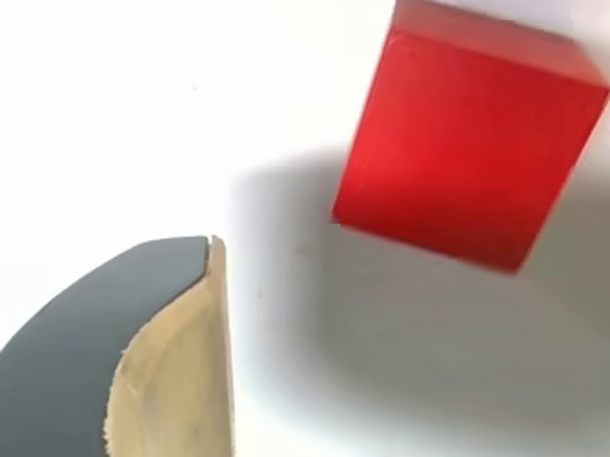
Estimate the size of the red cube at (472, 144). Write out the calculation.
True span ≈ 5.2 cm
Opposite edges: (439, 251), (511, 20)
Span in pixels = √((511 - 439)² + (251 - 20)²) = 242 px
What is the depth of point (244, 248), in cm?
20.3
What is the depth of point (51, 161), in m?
0.20
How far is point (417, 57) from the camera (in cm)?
12.6
